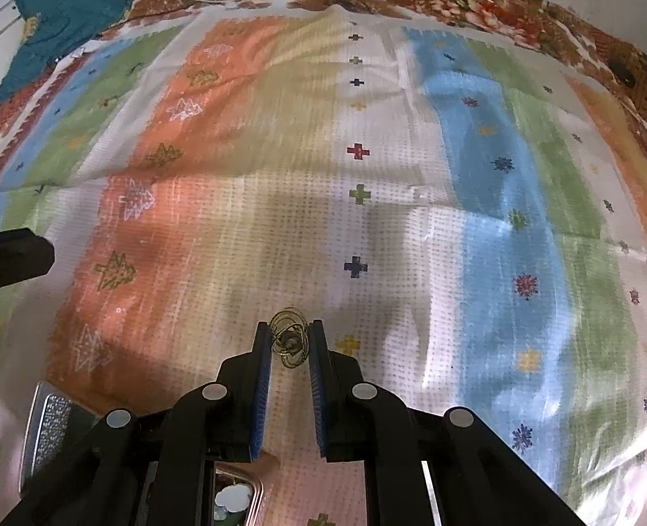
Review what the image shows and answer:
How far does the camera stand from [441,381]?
0.609ft

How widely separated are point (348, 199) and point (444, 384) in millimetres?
149

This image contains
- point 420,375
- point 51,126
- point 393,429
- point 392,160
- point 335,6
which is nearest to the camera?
point 393,429

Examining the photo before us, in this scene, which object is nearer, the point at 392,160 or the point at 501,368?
the point at 501,368

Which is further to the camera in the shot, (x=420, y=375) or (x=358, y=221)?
(x=358, y=221)

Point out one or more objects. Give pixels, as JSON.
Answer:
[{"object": "gold wire earring", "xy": [289, 340]}]

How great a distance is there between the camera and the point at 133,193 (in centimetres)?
23.6

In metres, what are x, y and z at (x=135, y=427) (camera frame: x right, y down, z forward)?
(-0.046, 0.042, 0.060)

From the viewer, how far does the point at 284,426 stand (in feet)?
0.571

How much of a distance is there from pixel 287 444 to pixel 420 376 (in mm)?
93

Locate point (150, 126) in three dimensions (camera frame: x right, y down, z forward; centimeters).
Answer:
(-18.9, -15.3, 28.5)

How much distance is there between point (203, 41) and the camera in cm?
36.3

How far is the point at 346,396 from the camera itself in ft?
0.260

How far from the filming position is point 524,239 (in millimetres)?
226

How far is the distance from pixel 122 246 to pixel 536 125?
1.581 ft

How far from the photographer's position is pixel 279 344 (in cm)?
12.3

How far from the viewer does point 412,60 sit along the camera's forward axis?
34.1cm

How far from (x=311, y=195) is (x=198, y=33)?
397 millimetres
